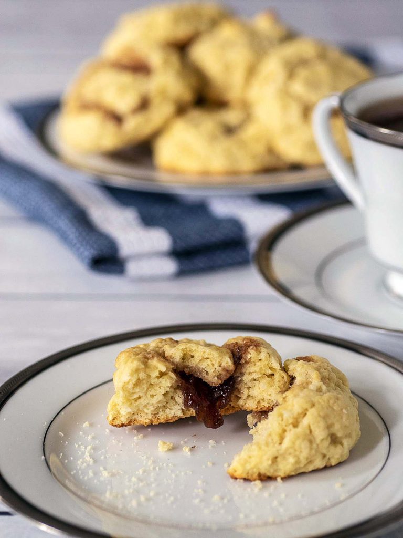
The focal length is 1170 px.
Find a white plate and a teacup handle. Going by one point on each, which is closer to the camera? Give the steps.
White plate: pixel (170, 182), depth ~ 66.3 cm
Teacup handle: pixel (333, 151), depth ~ 59.8 cm
Comparison: 59.8 < 66.3
Closer: teacup handle
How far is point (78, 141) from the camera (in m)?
0.70
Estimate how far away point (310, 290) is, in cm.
54.7
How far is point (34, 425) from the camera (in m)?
0.45
